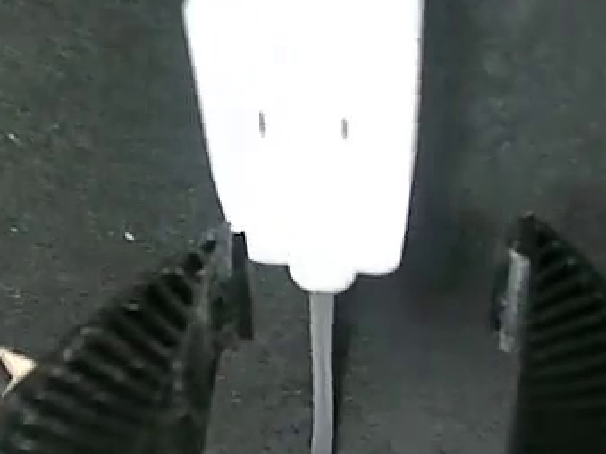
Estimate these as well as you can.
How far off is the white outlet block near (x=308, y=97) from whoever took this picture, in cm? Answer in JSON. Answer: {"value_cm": 11.8}
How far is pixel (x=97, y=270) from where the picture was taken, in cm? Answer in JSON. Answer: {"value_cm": 17.5}
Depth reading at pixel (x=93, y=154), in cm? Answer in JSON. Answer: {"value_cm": 15.2}
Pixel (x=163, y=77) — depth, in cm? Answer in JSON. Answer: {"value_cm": 13.8}
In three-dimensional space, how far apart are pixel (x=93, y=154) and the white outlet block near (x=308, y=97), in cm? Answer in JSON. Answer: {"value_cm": 5.3}
